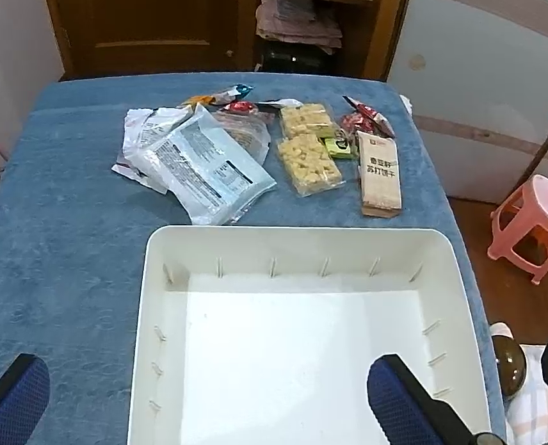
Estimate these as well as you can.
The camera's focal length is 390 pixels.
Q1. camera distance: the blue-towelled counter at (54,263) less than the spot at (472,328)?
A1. No

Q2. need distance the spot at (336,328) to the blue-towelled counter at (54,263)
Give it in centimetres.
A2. Approx. 33.7 centimetres

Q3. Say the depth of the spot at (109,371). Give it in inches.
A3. Approx. 13.9 inches

